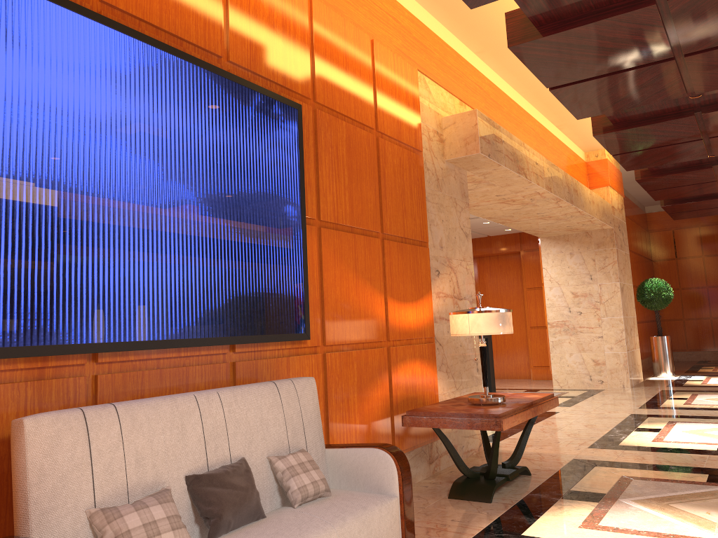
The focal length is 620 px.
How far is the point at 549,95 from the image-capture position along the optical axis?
8.34 meters

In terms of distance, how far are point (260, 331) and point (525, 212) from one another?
20.8 ft

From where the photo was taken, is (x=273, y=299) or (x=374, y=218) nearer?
(x=273, y=299)

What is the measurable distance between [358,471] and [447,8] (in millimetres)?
4483

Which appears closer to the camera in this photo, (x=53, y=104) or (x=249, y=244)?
(x=53, y=104)

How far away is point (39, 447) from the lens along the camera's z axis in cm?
206

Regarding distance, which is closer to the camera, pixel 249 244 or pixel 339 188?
pixel 249 244

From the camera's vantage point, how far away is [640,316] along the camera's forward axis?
14.1m

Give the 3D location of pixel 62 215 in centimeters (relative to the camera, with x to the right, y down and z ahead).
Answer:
(-117, -11, 245)

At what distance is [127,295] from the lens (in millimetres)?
2656

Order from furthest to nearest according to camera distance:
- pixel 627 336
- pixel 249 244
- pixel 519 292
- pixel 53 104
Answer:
pixel 519 292, pixel 627 336, pixel 249 244, pixel 53 104

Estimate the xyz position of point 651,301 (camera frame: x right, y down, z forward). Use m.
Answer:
(5.81, 1.14, 12.36)

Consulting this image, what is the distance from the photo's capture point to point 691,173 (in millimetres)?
9338

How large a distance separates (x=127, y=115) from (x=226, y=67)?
0.85 m

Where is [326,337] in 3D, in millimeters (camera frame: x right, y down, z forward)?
(-205, 586, 3908)

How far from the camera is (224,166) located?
3240mm

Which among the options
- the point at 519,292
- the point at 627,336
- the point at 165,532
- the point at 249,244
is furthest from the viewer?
the point at 519,292

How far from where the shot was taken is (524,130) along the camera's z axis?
815cm

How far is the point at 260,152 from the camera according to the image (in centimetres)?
350

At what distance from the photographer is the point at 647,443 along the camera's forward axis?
5.79m

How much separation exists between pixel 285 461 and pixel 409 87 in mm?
3497

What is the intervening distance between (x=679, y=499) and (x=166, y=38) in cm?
413

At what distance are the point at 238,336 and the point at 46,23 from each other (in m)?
1.65
